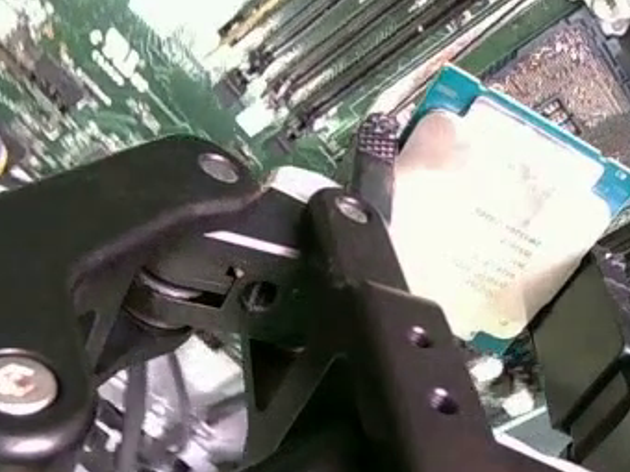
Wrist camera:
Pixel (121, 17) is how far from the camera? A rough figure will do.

225 millimetres.

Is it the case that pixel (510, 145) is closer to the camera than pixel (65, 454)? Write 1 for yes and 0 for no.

0

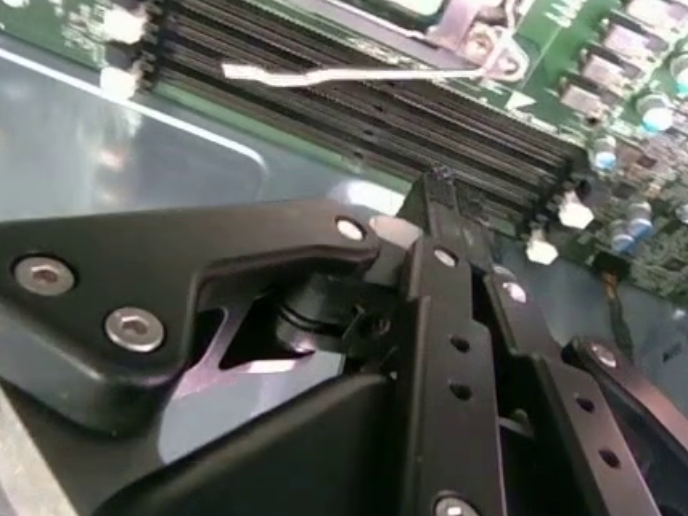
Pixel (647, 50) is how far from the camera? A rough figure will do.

172 millimetres.

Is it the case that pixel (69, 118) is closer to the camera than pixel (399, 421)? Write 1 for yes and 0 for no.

0

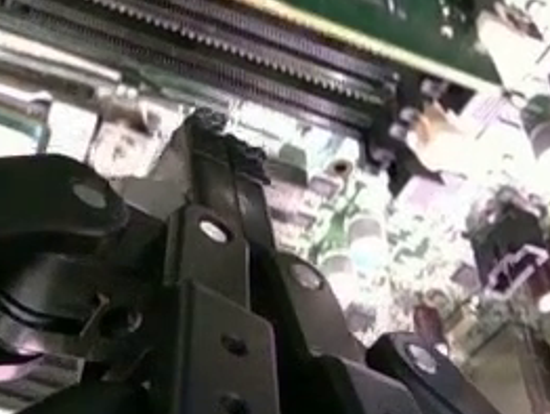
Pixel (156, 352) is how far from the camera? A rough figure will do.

89 millimetres.

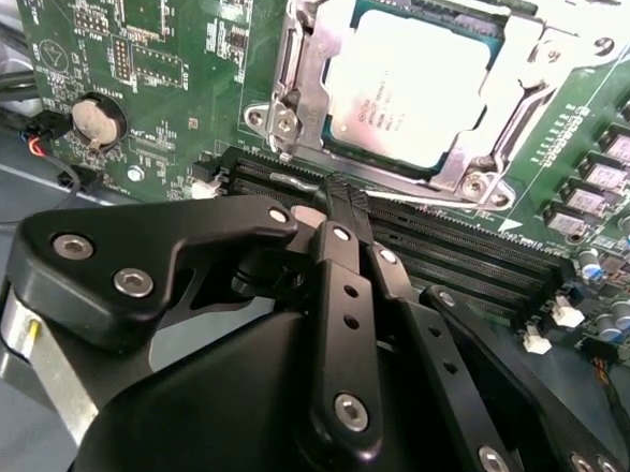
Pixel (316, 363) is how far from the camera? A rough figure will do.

70 millimetres.

